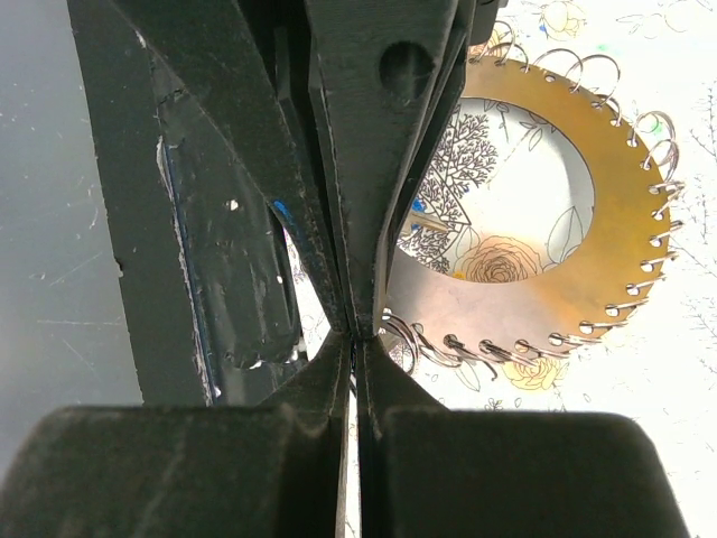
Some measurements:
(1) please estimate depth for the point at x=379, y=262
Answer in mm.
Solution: 100 millimeters
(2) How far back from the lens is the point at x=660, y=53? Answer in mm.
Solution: 180 millimeters
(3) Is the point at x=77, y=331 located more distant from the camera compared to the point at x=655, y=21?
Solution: Yep
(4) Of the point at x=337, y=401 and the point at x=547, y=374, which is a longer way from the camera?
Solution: The point at x=547, y=374
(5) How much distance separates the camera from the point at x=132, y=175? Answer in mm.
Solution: 277 millimeters
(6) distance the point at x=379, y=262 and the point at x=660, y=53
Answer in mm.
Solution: 170 millimeters
